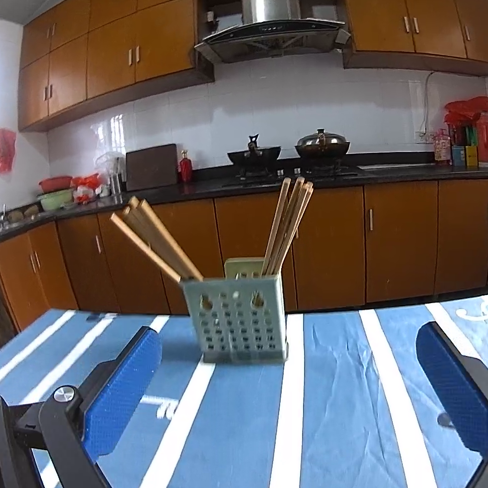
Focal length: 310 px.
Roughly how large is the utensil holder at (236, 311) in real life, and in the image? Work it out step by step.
True size ≈ 15.4 cm
Edges: (228, 260), (239, 363)
Apparent size = √((239 − 228)² + (363 − 260)²) = 104 px
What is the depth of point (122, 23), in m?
1.418
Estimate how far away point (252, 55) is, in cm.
175.7
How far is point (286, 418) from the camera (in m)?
0.318
